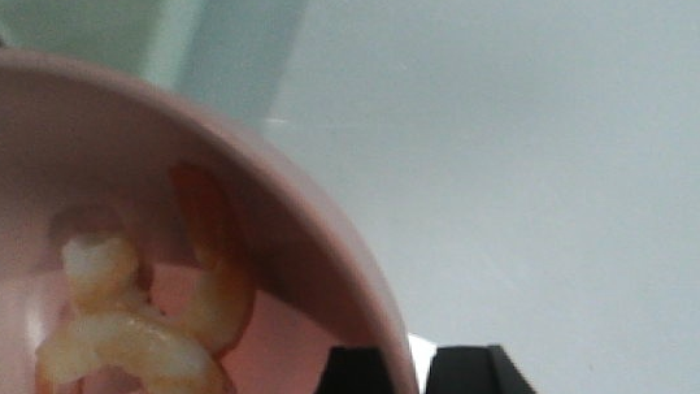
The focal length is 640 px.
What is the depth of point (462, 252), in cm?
23.2
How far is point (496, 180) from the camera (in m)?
0.231
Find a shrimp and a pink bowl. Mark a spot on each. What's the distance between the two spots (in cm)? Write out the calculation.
Shrimp: pixel (116, 329), depth: about 15.3 cm
Pink bowl: pixel (90, 139), depth: about 12.8 cm
Offset in the image plane: about 4.2 cm
Depth offset = 15.3 - 12.8 = 2.5 cm
Straight-line distance = sqrt(offset in the image plane^2 + depth offset^2) = sqrt(4.2^2 + 2.5^2) = 4.9 cm
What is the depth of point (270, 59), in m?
0.220
